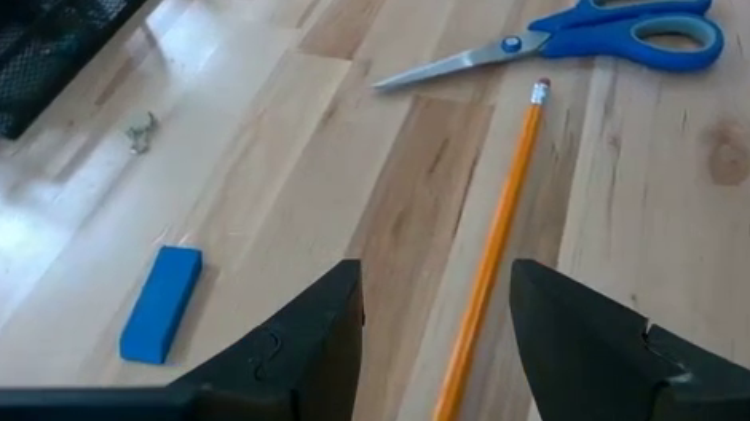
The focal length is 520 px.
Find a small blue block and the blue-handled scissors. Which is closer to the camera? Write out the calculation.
Small blue block: pixel (149, 332), depth ≈ 21.3 cm
Blue-handled scissors: pixel (603, 29), depth ≈ 27.7 cm
Comparison: 21.3 < 27.7
Closer: small blue block
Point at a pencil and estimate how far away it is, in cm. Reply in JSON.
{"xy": [453, 385], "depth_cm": 18.9}
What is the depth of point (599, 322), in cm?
7.6
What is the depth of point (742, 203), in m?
0.219
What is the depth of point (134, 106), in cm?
30.1
